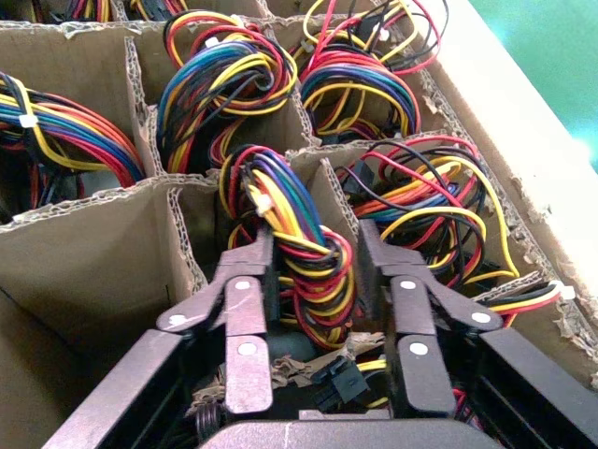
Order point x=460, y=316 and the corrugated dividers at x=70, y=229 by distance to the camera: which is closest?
I'd say point x=460, y=316.
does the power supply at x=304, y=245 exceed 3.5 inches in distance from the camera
yes
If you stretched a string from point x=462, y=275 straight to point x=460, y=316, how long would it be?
Close to 3.7 inches.
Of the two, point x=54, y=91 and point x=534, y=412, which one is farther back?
Point x=54, y=91, it's more distant.
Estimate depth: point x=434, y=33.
I'd estimate 9.2 inches.
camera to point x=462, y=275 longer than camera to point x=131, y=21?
no
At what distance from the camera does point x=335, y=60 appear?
Roughly 8.4 inches.
